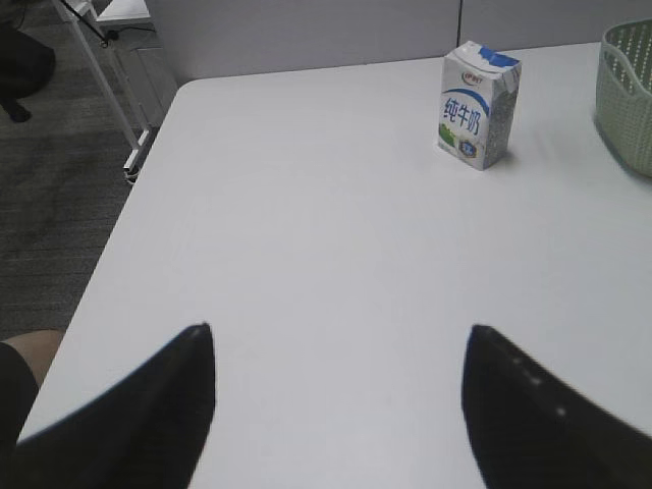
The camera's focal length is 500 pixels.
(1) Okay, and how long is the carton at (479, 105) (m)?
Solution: 0.110 m.
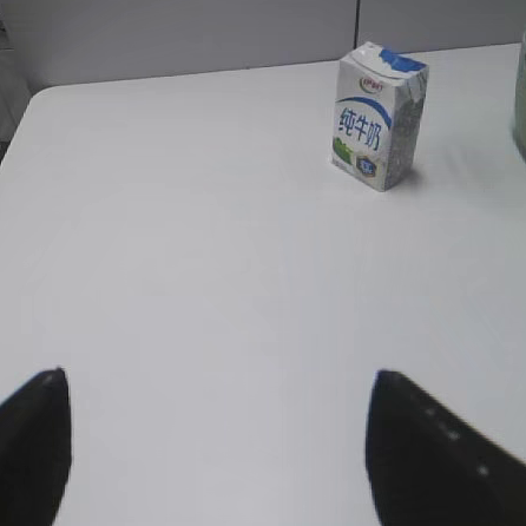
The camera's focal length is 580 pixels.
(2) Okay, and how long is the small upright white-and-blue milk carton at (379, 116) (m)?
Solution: 0.110 m.
